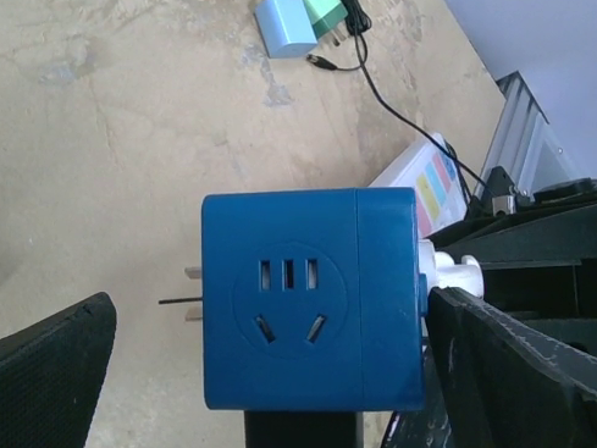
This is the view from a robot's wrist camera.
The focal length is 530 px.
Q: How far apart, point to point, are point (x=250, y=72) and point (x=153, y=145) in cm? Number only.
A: 12
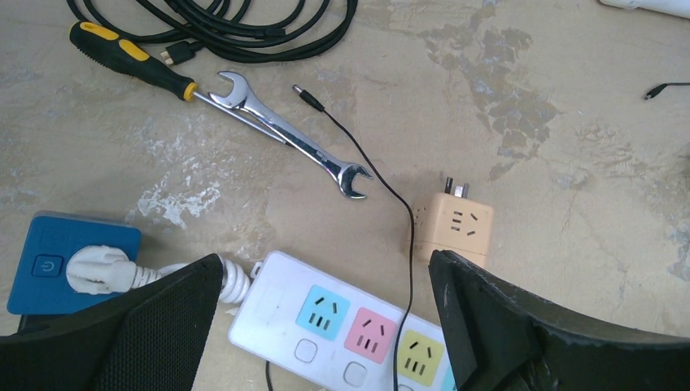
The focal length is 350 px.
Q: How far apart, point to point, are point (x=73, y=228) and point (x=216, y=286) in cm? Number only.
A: 15
